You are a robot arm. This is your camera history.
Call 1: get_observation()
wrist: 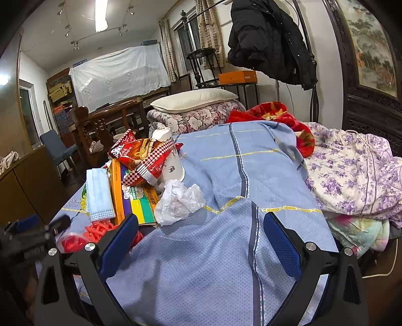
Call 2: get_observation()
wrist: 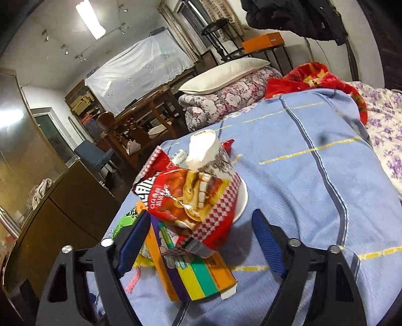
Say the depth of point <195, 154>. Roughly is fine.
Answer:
Point <195, 154> sits 137 mm from the camera.
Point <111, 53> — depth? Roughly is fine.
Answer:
The camera depth at point <111, 53> is 2041 mm.
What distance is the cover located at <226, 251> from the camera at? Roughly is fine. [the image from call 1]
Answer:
The cover located at <226, 251> is at a depth of 131 mm.
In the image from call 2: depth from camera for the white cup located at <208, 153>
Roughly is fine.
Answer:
The range from the camera to the white cup located at <208, 153> is 131 mm.
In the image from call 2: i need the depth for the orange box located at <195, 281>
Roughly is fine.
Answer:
The distance from the camera to the orange box located at <195, 281> is 102 mm.
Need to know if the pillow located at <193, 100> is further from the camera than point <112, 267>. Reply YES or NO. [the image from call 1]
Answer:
YES
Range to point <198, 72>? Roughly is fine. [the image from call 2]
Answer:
Relative to the camera, point <198, 72> sits at a depth of 2668 mm.
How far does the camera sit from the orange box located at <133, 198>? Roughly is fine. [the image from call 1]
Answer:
The estimated depth of the orange box located at <133, 198> from the camera is 171 mm.
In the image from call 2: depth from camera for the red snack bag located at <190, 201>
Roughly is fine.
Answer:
The distance between the lens and the red snack bag located at <190, 201> is 107 mm.
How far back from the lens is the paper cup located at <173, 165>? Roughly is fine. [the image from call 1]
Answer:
The camera depth at the paper cup located at <173, 165> is 231 mm.
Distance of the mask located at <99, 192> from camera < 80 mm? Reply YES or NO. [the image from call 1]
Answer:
NO
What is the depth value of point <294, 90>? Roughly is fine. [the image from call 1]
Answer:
Point <294, 90> sits 1029 mm from the camera.
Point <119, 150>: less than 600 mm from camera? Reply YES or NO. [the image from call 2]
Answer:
NO
